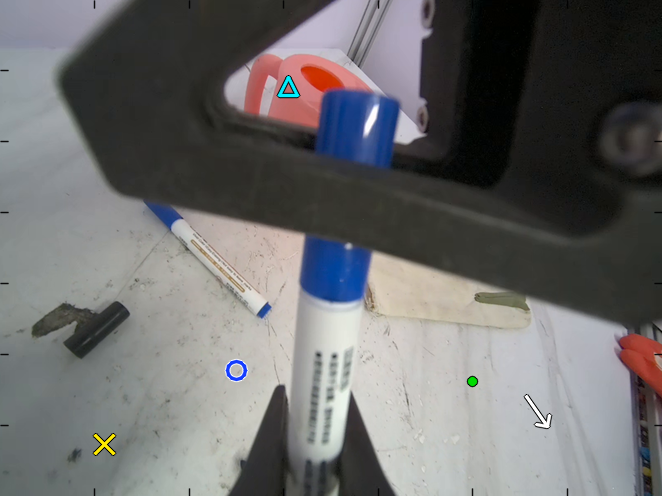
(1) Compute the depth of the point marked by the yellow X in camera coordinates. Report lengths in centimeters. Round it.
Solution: That's 15 centimetres.
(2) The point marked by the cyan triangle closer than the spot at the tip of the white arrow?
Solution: Yes.
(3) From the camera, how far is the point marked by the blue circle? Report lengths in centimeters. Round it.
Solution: Close to 20 centimetres.
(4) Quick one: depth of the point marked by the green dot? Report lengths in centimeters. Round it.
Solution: Around 29 centimetres.
